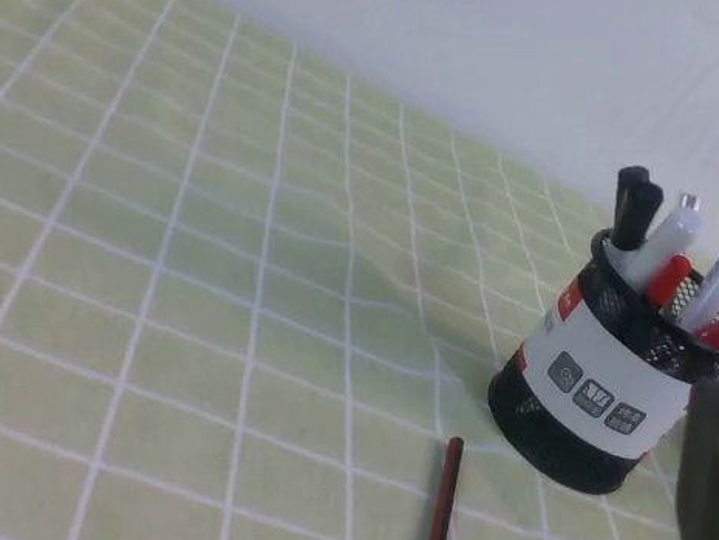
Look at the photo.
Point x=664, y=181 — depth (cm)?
Approx. 82.5 cm.
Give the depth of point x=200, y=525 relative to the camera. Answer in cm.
Approx. 32.8 cm.
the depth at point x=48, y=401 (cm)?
Approx. 33.9 cm.
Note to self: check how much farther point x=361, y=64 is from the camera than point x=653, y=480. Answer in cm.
Approx. 28.0 cm.
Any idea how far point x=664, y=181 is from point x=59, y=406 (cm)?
Approx. 62.8 cm.
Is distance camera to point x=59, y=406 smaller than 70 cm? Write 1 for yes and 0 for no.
1
